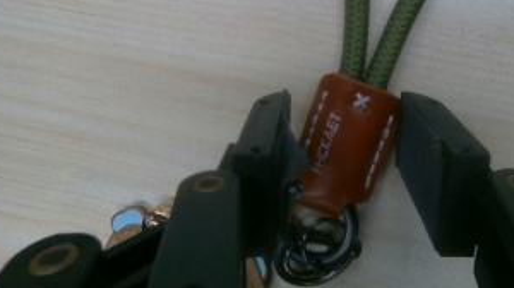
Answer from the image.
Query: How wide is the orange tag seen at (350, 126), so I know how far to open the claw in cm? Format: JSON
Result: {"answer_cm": 2.3}
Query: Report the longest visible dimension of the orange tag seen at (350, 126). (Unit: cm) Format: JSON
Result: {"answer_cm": 3.4}
